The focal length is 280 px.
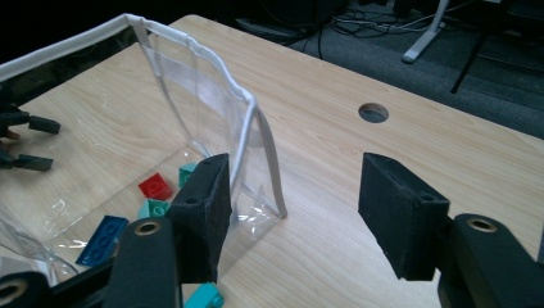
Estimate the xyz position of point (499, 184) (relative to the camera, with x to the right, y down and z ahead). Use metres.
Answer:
(0.307, 0.041, 0.372)

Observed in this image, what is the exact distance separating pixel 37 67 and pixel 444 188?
47.4 centimetres

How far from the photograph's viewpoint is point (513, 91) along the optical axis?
1432 millimetres

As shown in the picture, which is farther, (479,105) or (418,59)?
(418,59)

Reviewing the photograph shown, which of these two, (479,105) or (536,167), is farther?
(479,105)

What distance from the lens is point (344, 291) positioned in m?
0.30

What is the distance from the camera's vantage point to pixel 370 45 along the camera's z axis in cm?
174.8

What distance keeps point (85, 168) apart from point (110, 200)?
83 millimetres

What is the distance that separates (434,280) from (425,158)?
0.17 metres

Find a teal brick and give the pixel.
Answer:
(205, 297)

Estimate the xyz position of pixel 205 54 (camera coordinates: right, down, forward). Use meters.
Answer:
(-0.056, -0.086, 0.240)

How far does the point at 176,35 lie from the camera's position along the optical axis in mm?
255

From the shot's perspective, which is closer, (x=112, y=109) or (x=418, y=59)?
(x=112, y=109)

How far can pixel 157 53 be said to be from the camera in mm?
295

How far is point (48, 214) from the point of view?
14.85 inches

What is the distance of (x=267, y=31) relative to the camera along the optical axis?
1823 millimetres

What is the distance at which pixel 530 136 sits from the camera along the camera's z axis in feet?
1.38

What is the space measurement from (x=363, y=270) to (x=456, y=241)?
0.28 meters
